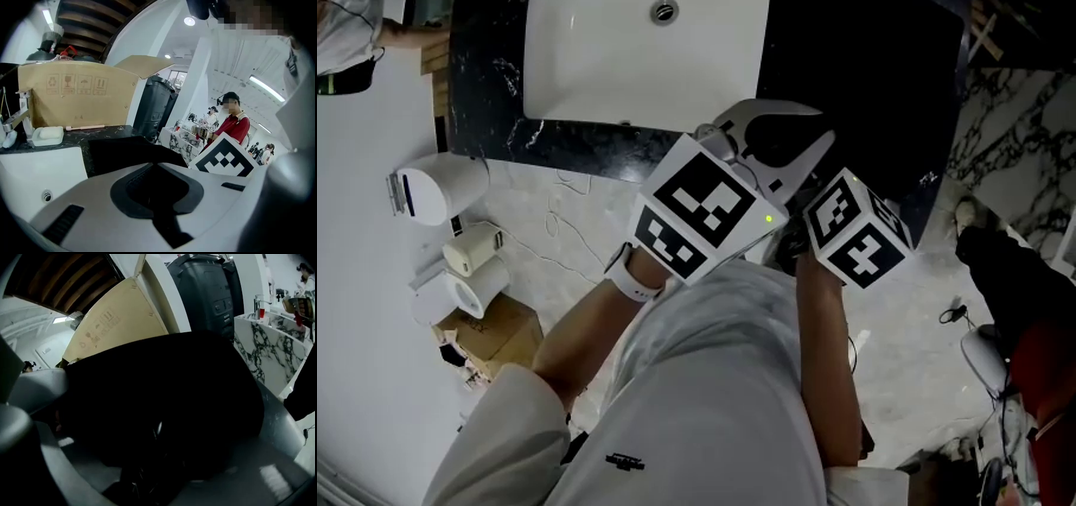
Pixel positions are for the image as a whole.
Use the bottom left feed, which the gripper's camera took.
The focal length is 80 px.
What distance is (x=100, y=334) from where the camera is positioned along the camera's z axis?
28.4 cm

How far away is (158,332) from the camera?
1.131 ft

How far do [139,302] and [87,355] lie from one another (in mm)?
341

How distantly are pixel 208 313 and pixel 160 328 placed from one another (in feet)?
1.826

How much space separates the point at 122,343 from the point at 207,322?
0.712 metres

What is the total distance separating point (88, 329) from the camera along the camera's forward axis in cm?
25.1

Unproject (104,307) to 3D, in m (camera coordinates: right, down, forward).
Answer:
(-0.199, -0.262, 0.214)

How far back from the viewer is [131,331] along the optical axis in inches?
12.31

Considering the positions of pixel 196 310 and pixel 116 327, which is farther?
pixel 196 310

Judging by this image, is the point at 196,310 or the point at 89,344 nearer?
the point at 89,344

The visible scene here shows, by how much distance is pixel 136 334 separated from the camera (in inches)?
12.96

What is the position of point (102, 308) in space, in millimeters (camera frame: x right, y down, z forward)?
(-207, -259, 214)

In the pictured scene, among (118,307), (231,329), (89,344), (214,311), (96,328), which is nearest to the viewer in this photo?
(118,307)

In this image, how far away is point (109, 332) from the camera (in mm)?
288

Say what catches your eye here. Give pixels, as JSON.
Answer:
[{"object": "bag", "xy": [166, 401]}]

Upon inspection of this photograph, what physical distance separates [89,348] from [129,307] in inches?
10.23

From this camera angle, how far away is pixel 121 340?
0.332m

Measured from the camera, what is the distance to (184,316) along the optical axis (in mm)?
479
